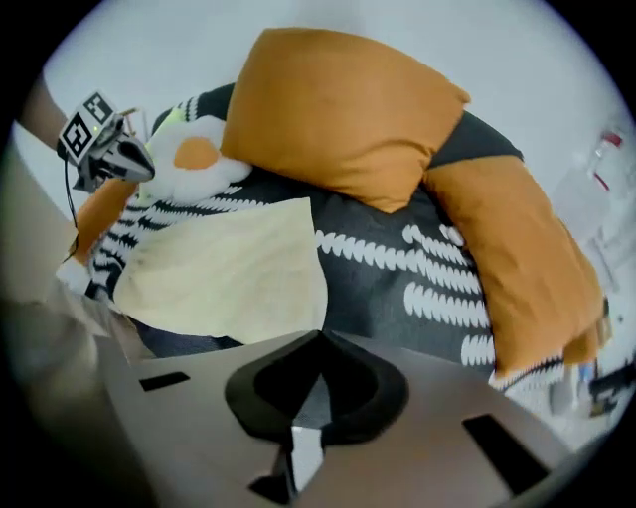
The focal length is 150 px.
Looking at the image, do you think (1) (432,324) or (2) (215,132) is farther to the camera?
(2) (215,132)

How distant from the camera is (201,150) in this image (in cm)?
32.8

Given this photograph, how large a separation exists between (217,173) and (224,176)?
26mm

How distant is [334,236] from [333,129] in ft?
0.695

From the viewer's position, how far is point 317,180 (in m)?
0.326

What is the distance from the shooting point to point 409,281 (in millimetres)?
230

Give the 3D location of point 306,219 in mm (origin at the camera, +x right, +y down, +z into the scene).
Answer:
(-27, -69, 293)

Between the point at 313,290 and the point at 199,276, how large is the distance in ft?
0.687

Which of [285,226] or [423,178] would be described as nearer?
[285,226]

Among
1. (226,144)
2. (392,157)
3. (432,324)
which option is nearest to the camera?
(432,324)

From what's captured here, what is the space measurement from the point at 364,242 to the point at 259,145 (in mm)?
328

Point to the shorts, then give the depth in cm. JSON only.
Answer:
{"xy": [230, 267], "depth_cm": 24.0}

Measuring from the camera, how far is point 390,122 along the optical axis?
8.33 inches

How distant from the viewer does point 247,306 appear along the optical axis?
0.688ft

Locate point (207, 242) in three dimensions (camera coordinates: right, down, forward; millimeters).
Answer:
(-228, -24, 262)

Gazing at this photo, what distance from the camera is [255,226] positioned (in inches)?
10.94

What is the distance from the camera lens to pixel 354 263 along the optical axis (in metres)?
0.255

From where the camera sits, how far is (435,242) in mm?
292
